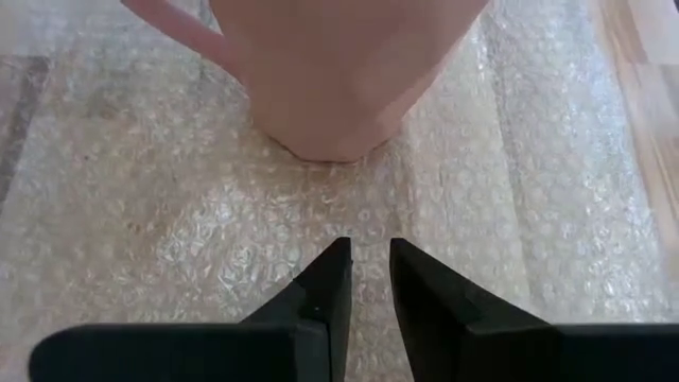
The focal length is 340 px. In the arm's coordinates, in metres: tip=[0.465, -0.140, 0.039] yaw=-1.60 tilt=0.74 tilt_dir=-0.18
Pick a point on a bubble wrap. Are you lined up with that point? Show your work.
Bubble wrap: pixel (168, 216)
Spot straight below the gripper: (354, 272)
Error right in the picture ~ -0.079 m
Error up in the picture ~ 0.021 m
Picture right, in the arm's axes = (cos(yaw), sin(yaw)) = (cos(-1.60), sin(-1.60)) = (-0.029, -1.000)
Picture up, in the arm's axes = (-sin(yaw), cos(yaw)) = (1.000, -0.029)
Move = error right * picture right + error up * picture up = -0.079 * (-0.029, -1.000) + 0.021 * (1.000, -0.029) = (0.023, 0.078) m
Target = tip + move = (0.465, -0.140) + (0.023, 0.078) = (0.488, -0.062) m
Distance to move = sqrt(0.023**2 + 0.078**2) = 0.081 m
Lined up (within 0.02 m)? 0.081 >= 0.02, so no
